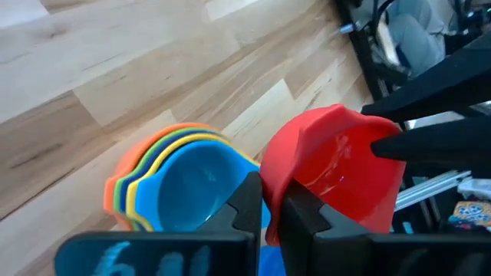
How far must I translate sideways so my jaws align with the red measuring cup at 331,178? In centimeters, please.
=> That's 3.3 centimeters right.
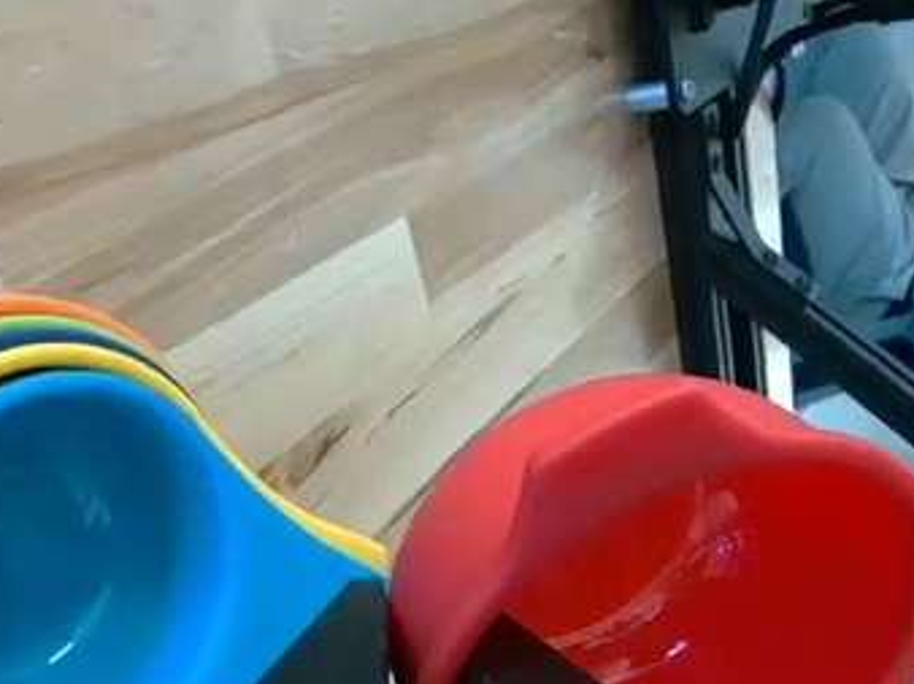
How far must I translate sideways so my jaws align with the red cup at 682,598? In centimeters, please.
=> That's 3.8 centimeters right.
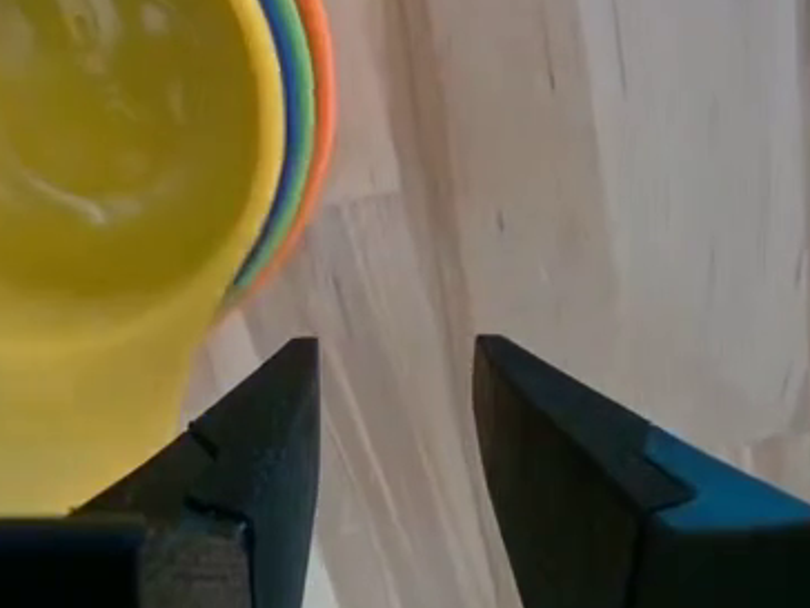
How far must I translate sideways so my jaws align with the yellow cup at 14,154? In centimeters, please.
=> That's 7.1 centimeters left.
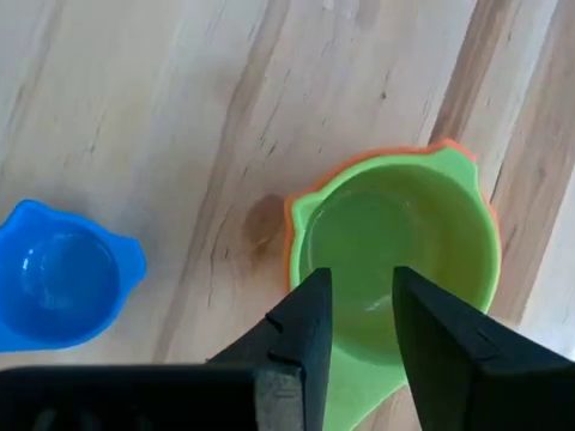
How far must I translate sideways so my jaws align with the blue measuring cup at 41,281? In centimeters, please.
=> That's 13.2 centimeters left.
